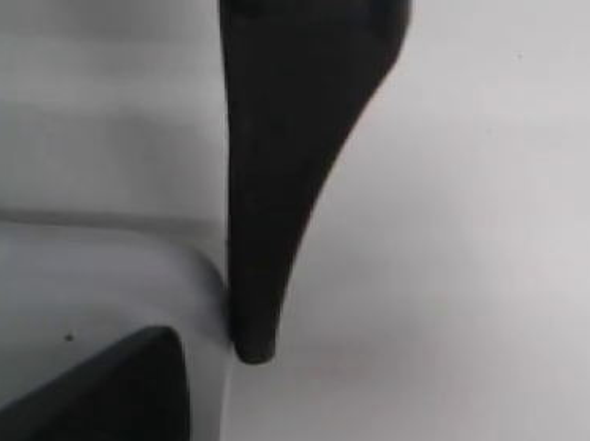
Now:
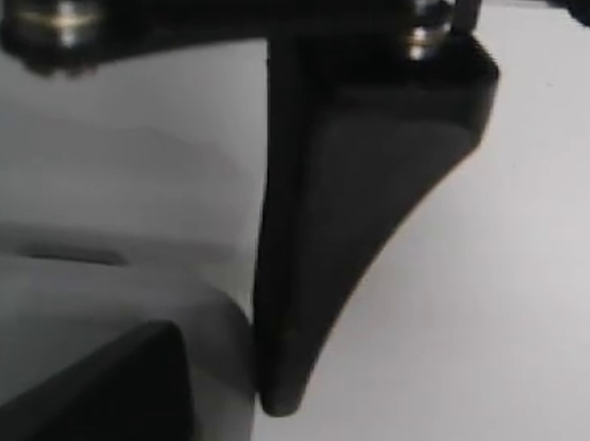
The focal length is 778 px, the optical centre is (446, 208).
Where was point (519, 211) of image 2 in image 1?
[470, 219]
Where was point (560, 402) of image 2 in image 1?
[518, 395]
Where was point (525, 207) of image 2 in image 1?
[476, 216]
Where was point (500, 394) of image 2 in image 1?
[458, 389]
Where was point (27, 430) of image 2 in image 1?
on the gripper
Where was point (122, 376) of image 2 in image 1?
on the gripper
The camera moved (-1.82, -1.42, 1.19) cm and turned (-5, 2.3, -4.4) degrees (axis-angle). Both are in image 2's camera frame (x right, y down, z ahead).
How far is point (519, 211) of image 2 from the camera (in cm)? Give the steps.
Same point in image 1: (470, 219)
Lens distortion: small
Corrected for the turn = (470, 219) rotated by (5, -2.3, 4.4) degrees = (440, 152)
Parallax in x = 440 - 519 = -79 px
Pixels from centre = 440 - 446 = -6 px
Depth = (focal length × move right - pixels from centre × move ahead) / parallax = (778 × (-1.82) - (-6) × 1.19) / (-79) = (-1415.96 - (-7.14)) / (-79) = -1408.82 / (-79) = 17.8 cm
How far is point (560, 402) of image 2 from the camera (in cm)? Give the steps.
Same point in image 1: (518, 395)
Lens distortion: small
Corrected for the turn = (518, 395) rotated by (5, -2.3, 4.4) degrees = (474, 328)
Parallax in x = 474 - 560 = -86 px
Pixels from centre = 474 - 446 = 28 px
Depth = (focal length × move right - pixels from centre × move ahead) / parallax = (778 × (-1.82) - 28 × 1.19) / (-86) = (-1415.96 - 33.32) / (-86) = -1449.28 / (-86) = 16.9 cm
